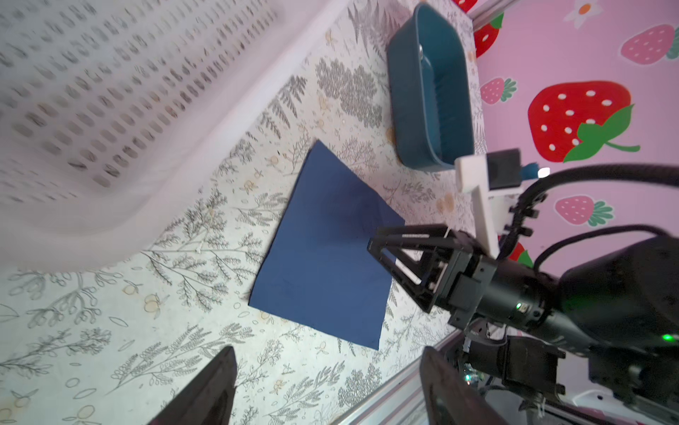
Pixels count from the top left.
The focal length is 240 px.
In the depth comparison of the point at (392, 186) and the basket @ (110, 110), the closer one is the basket @ (110, 110).
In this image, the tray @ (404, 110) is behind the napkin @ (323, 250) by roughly 87 mm.
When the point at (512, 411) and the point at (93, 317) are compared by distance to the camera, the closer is the point at (93, 317).
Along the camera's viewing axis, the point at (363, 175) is 356 mm out.
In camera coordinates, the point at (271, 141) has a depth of 271 mm.
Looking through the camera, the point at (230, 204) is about 239 mm away.
